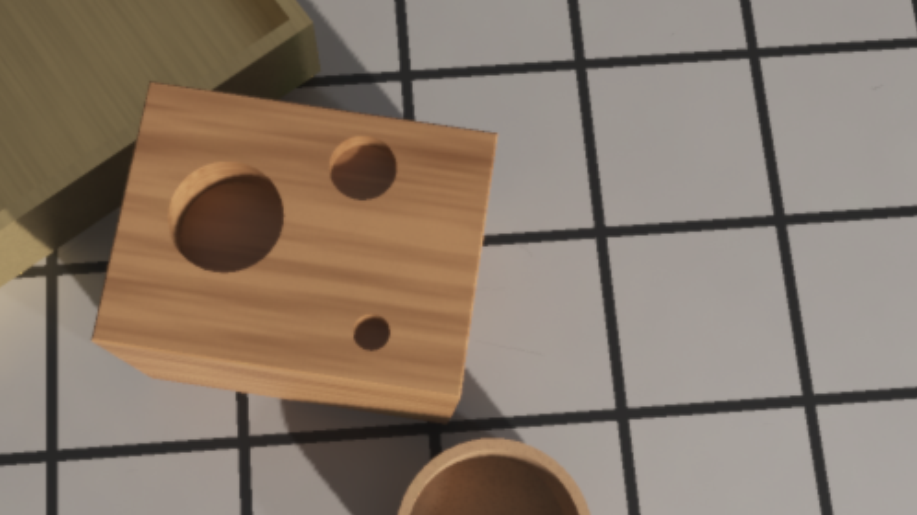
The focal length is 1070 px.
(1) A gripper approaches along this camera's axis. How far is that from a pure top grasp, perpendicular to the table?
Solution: ~15°
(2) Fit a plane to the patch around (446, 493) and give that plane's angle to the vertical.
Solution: ~90°
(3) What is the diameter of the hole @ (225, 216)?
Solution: ~0.03m
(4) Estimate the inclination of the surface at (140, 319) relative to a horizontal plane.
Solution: ~0°
